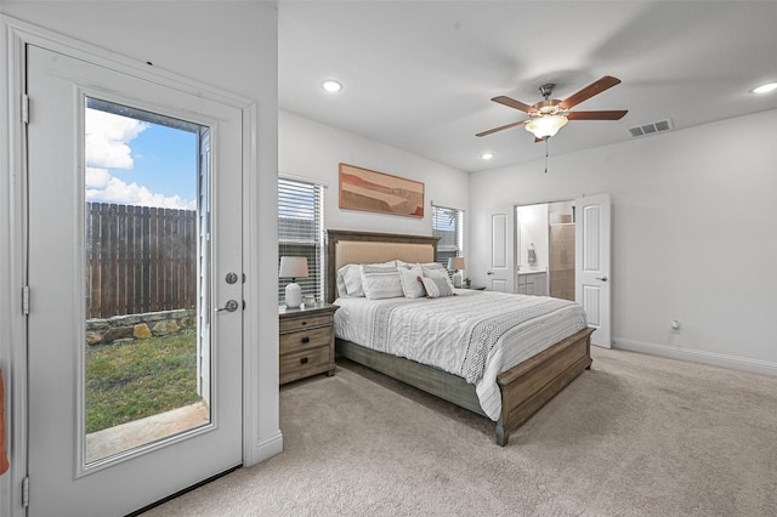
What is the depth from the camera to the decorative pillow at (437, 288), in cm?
383.2
